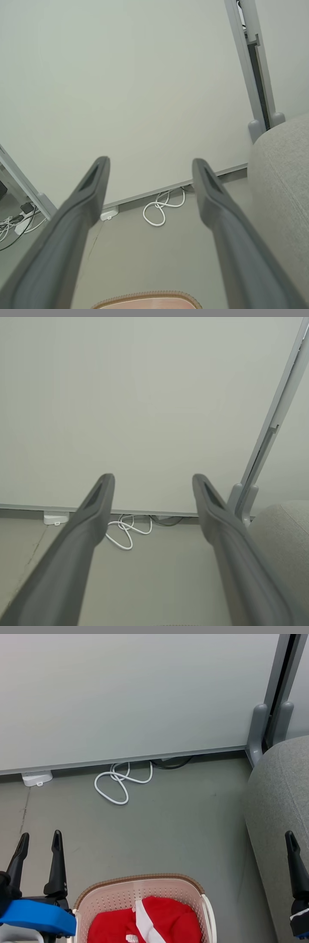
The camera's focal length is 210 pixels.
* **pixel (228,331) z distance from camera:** 59.3 cm
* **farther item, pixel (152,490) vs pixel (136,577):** pixel (152,490)
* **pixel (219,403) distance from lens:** 69.4 cm
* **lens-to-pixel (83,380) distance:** 61.0 cm
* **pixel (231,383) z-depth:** 66.6 cm
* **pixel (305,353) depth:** 64.8 cm
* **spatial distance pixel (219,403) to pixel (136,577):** 63.6 cm
